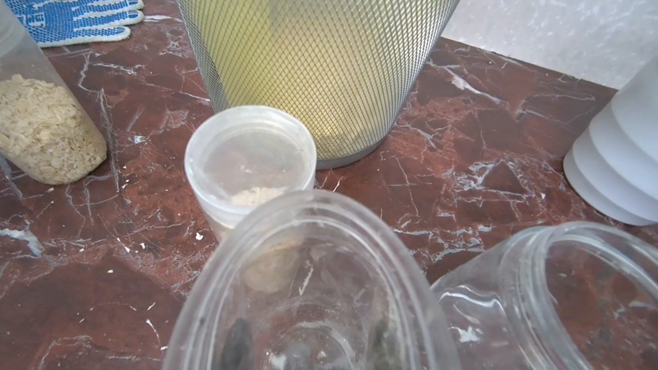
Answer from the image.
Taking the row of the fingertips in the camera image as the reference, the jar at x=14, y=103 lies above it.
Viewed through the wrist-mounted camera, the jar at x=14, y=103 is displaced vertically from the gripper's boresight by 6 cm up.
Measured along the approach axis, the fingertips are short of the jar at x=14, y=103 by 11 cm.
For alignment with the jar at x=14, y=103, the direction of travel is left.
